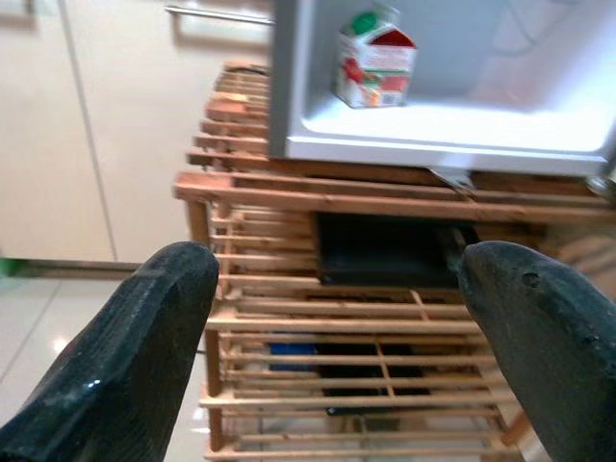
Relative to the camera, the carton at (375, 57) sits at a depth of 44.7 cm.
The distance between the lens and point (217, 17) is 71.8 cm.
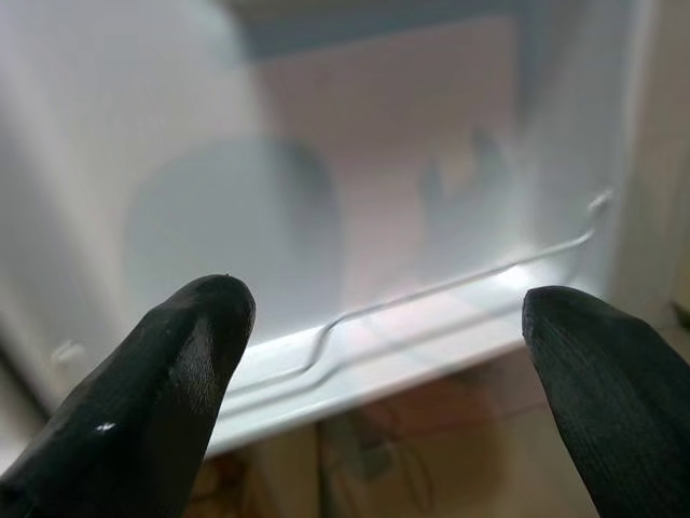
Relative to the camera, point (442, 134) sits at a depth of 25.8 cm.
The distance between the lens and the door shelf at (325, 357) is 25.7 cm.
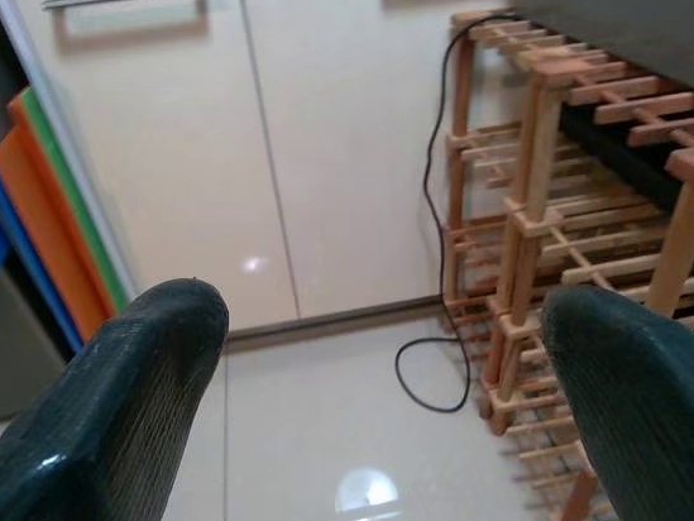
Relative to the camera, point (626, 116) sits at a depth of 45.6 cm.
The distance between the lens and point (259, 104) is 77.2 cm.
